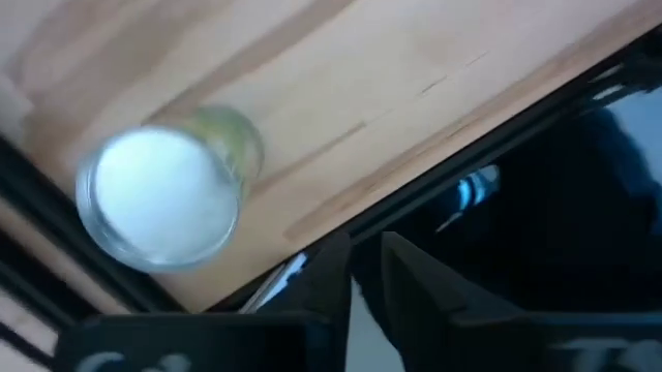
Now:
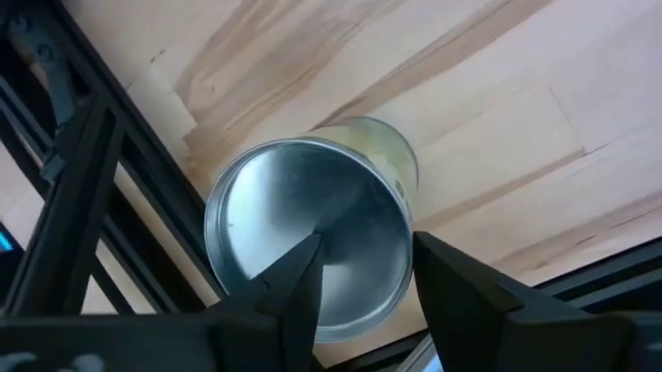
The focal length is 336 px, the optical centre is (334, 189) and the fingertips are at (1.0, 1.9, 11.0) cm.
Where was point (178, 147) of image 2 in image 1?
[16, 132]
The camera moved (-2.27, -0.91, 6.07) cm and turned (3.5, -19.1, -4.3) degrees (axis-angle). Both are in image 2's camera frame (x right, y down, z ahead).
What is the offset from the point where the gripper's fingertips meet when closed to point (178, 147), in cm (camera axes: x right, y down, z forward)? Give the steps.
Match in image 1: (16, 132)
Lens distortion: small
Without the rotation = (16, 132) rotated by (-3.5, 19.1, 4.3) degrees = (187, 147)
Parallax in x = 187 - 178 = 9 px, too small to triangulate
Estimated depth: about 21.7 cm
Right of the camera = (x - centre x) * depth / focal length = (178 - 334) * 21.7 / 336 = -10.1 cm
Down from the camera = (y - centre y) * depth / focal length = (147 - 189) * 21.7 / 336 = -2.7 cm
From the fingertips = (right, down, depth) - fingertips = (-10.1, -2.7, 21.7) - (1.0, 1.9, 11.0) = (-11.1, -4.6, 10.7) cm
Between the fingers? no
